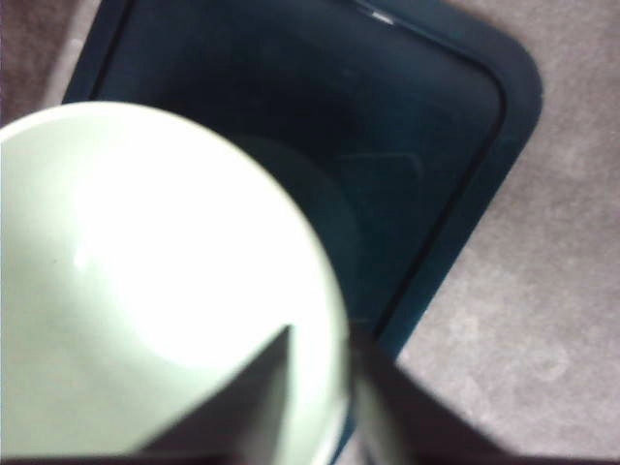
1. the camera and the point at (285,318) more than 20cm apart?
no
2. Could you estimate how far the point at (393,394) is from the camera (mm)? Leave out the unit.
84
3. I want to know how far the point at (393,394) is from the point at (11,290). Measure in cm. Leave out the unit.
13.4
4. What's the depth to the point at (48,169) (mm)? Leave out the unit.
133
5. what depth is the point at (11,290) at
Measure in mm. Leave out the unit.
147
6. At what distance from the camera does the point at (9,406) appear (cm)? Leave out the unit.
14.4
